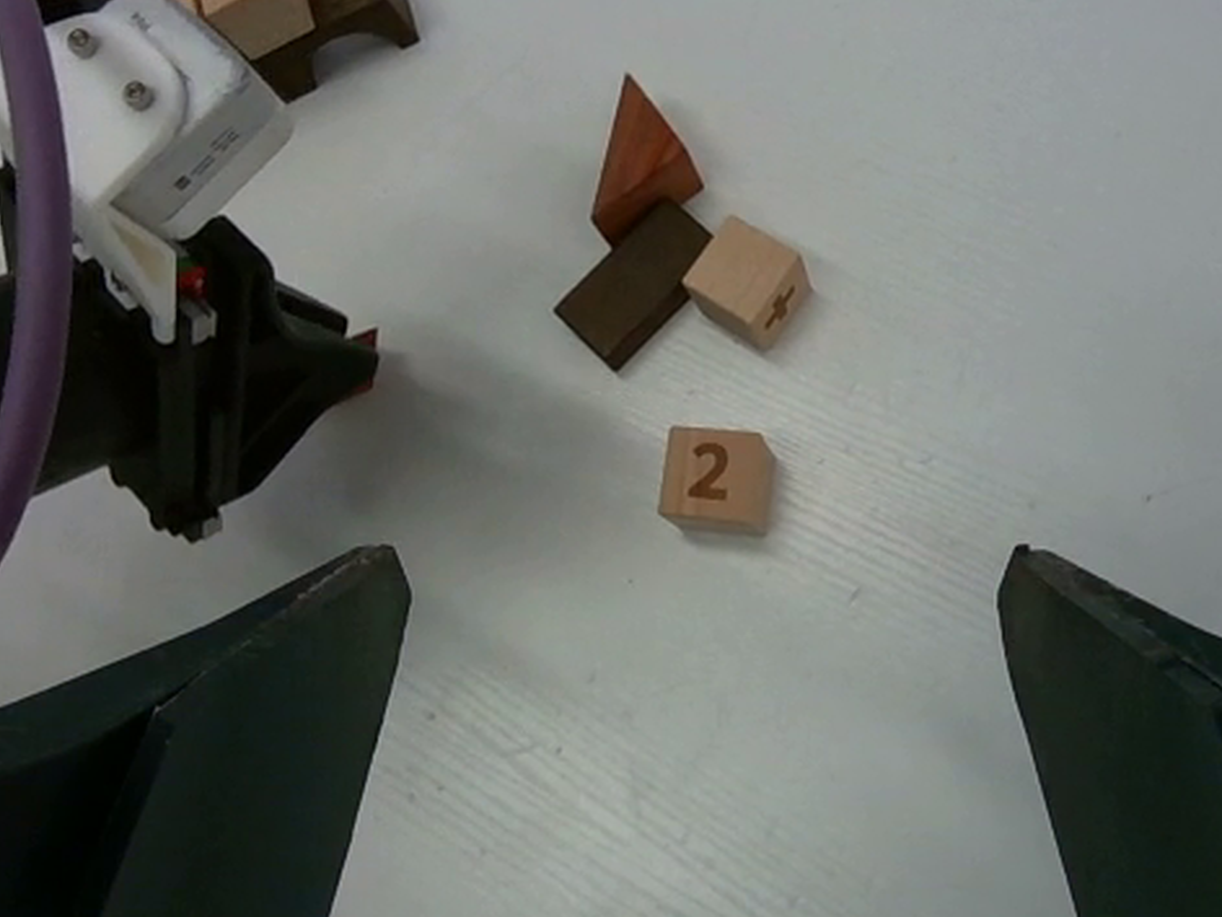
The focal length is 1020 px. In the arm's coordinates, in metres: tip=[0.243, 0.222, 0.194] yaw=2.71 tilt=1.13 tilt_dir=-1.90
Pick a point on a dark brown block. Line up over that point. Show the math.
Dark brown block: pixel (620, 304)
Going straight down, the gripper lands at: (828, 646)
Offset right in the image ≈ -0.068 m
Offset up in the image ≈ 0.119 m
Image right, in the arm's axes = (cos(yaw), sin(yaw)) = (cos(2.71), sin(2.71)) = (-0.908, 0.418)
Image up, in the arm's axes = (-sin(yaw), cos(yaw)) = (-0.418, -0.908)
Move = offset right * image right + offset up * image up = -0.068 * (-0.908, 0.418) + 0.119 * (-0.418, -0.908) = (0.012, -0.136) m
Goal = tip + move = (0.243, 0.222) + (0.012, -0.136) = (0.255, 0.086) m
Length of the move = sqrt(0.012^2 + (-0.136)^2) = 0.137 m
Lined up already (within 0.02 m)? 0.137 >= 0.02, so no
